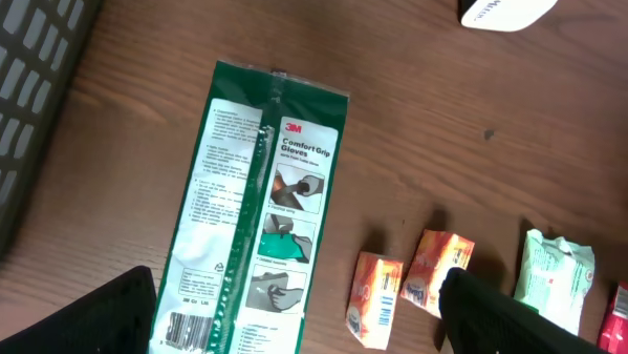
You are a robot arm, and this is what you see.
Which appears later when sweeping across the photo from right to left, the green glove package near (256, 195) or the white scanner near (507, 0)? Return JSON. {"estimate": "the green glove package"}
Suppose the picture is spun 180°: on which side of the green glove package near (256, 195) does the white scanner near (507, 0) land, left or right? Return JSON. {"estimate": "left"}
